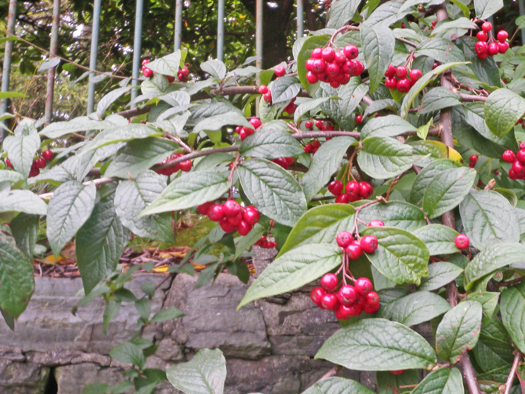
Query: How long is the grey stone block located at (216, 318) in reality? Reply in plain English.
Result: 18.9 centimetres or so.
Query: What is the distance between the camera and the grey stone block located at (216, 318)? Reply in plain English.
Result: The camera is 99.8 centimetres from the grey stone block located at (216, 318).
